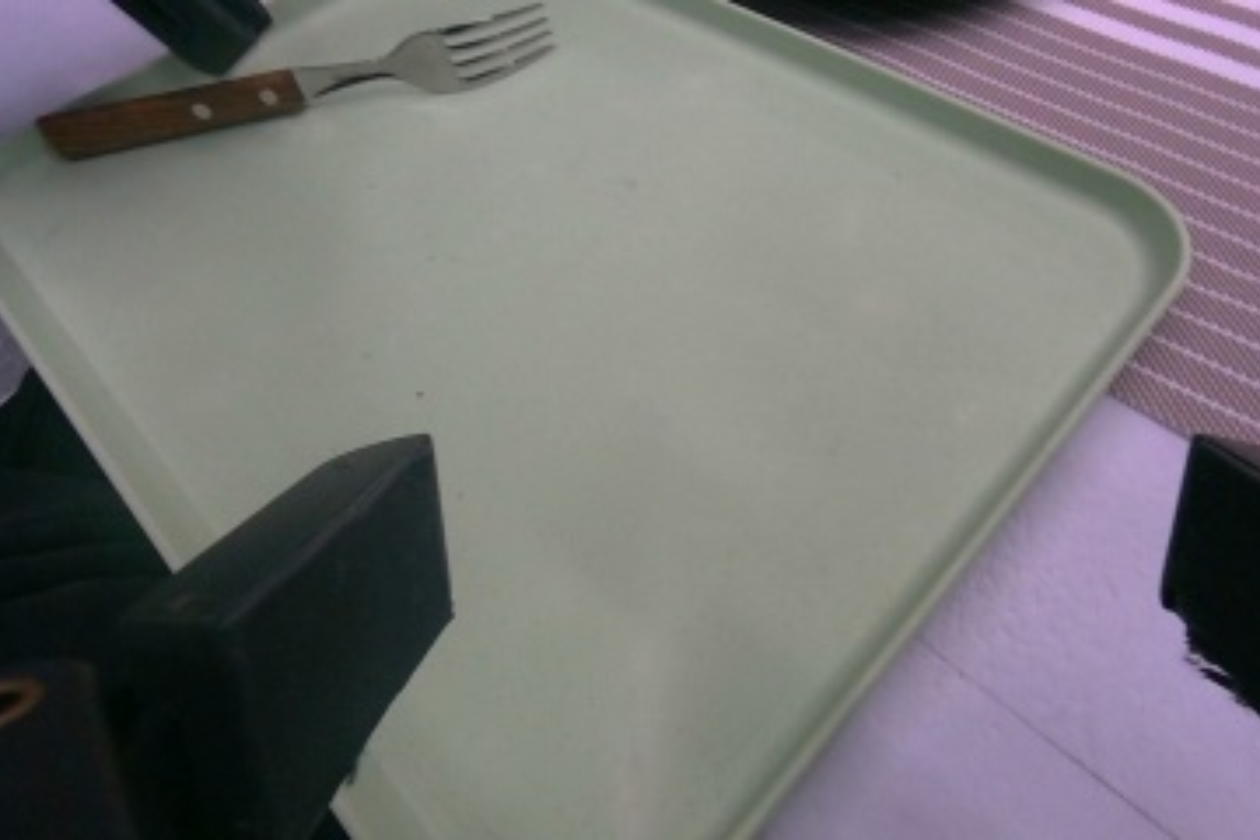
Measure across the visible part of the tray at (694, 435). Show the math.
True span ≈ 28.1 cm
Edge pixels: (75, 419), (1076, 419)
Span in the image = 1076 − 75 = 1001 px
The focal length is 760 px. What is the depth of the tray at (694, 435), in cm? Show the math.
Depth = focal length × true span / span in the image = 760 × 28.1 / 1001 = 21.3 cm
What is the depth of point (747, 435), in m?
0.208
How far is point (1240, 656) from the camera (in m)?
0.085
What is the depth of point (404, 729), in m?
0.173
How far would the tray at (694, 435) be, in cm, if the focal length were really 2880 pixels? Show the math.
Depth = focal length × true span / span in the image = 2880 × 28.1 / 1001 = 80.8 cm
